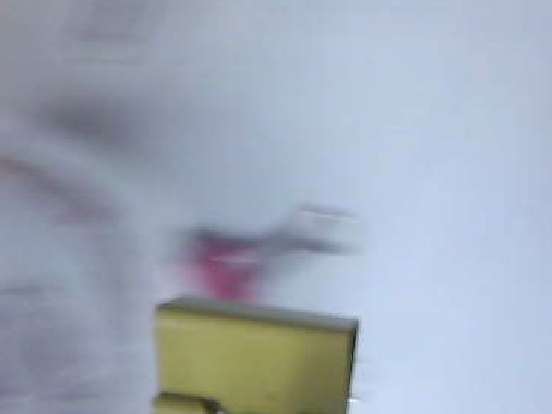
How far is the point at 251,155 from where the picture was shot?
0.677 ft

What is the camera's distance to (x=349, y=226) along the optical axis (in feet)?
0.694

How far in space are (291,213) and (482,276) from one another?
2.60 inches

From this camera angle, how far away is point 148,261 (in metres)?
0.209

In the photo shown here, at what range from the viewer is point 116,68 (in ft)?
0.654

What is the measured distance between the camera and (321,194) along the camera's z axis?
210mm

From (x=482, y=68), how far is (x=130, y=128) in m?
0.108

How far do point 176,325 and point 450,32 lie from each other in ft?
0.476

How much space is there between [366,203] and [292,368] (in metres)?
0.120

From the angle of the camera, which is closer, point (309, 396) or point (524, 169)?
point (309, 396)

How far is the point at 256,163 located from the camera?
0.207m

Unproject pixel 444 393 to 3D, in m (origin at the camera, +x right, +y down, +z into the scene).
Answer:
(0.056, 0.062, 0.224)

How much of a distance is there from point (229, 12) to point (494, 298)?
123mm

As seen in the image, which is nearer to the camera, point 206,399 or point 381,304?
point 206,399

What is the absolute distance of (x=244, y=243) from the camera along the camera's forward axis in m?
0.210

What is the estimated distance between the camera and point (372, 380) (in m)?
0.221

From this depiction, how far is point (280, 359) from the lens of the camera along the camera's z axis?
3.78 inches

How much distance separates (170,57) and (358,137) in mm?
60

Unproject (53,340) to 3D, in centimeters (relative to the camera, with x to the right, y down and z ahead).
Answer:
(-6.6, 4.0, 21.1)

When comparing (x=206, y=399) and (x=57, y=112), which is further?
(x=57, y=112)

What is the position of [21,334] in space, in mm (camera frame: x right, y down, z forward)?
(-75, 38, 210)
